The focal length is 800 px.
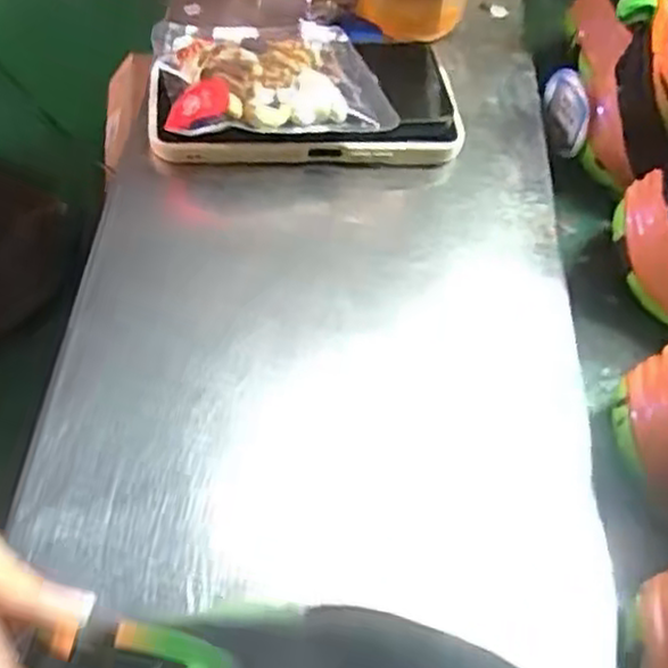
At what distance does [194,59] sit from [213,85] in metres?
0.029

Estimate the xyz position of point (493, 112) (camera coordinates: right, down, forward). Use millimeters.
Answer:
(94, -134, 486)

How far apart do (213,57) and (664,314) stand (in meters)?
0.270

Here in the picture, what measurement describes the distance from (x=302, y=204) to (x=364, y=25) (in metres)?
0.142

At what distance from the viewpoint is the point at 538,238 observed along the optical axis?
43.1 centimetres

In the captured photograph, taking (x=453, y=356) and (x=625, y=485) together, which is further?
(x=453, y=356)

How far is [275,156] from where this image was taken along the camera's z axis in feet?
1.406

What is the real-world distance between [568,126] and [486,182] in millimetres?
75

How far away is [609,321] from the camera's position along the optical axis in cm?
44.6

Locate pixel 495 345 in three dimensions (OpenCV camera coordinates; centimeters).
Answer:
(8.4, 0.5, 43.3)

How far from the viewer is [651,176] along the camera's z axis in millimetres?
436

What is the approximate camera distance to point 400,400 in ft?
1.502

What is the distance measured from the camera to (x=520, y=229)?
43.1 cm

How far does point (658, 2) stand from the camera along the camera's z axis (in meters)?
0.425

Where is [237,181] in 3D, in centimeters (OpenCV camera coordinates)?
(-5.4, -8.4, 43.5)

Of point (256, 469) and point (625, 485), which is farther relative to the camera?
point (256, 469)

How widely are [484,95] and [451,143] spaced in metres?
0.081

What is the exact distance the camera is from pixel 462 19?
0.524m

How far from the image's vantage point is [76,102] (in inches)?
65.77

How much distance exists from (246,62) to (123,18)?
4.515 ft
